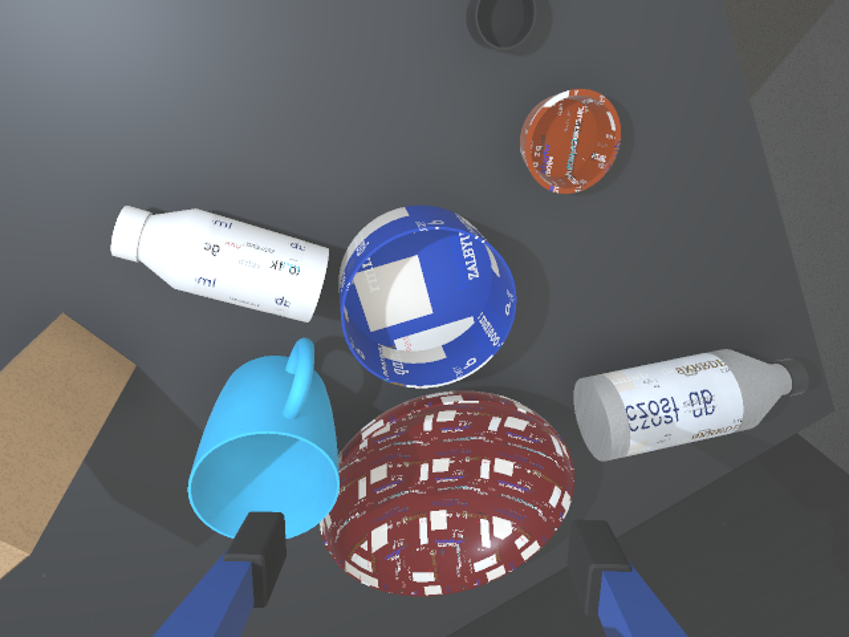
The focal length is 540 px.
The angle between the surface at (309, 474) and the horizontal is 87 degrees.
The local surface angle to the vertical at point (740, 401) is 66 degrees.
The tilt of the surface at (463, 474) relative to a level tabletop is 0 degrees.
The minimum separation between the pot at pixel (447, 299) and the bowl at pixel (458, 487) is 0.009 meters.
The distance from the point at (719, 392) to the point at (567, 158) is 0.211 meters.
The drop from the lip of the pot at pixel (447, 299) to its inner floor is 0.046 meters.
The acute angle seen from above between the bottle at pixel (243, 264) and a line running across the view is 21 degrees.
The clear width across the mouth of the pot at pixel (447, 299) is 0.109 meters.
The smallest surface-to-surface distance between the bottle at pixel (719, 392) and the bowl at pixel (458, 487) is 0.025 meters.
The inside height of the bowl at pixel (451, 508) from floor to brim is 0.055 meters.
